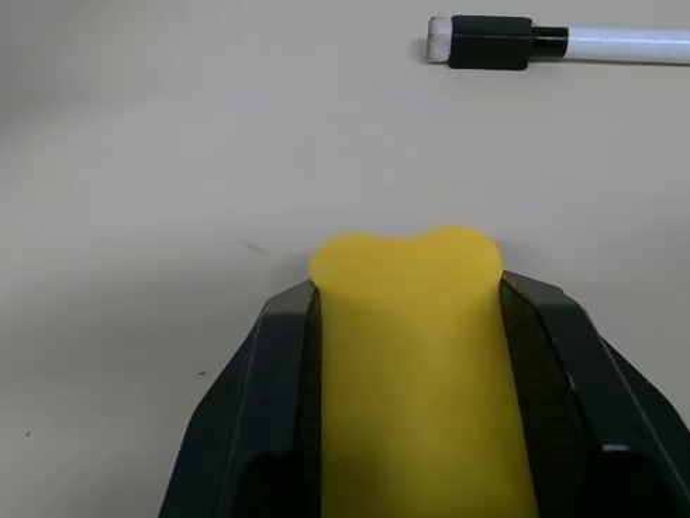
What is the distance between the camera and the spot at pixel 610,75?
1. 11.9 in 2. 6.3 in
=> 2
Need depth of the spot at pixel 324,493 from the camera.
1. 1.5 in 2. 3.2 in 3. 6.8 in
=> 2
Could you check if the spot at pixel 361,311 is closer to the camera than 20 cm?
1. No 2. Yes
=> 2
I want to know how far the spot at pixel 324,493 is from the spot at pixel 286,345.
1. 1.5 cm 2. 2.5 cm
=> 2
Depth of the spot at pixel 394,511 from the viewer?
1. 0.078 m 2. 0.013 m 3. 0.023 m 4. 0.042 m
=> 1
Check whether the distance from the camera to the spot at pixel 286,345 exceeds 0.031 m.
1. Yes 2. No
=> 1
